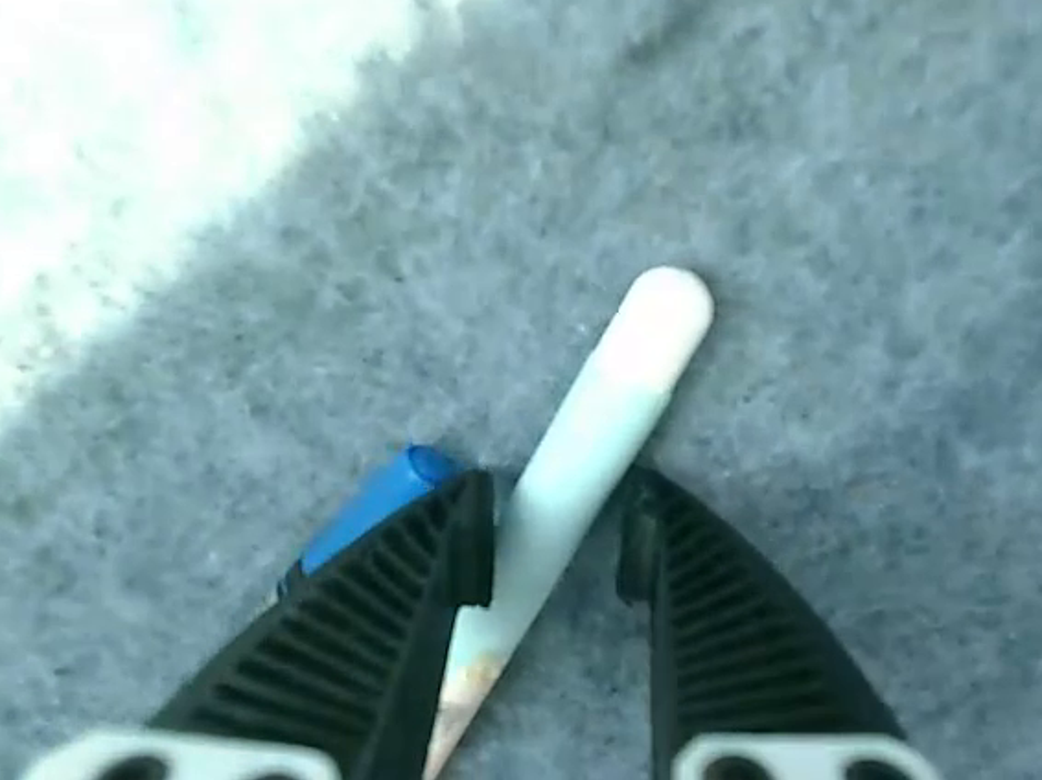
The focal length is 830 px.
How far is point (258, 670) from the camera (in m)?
0.085
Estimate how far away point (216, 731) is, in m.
0.077
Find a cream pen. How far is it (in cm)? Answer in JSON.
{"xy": [613, 379], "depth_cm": 10.8}
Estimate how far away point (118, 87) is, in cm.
10.3
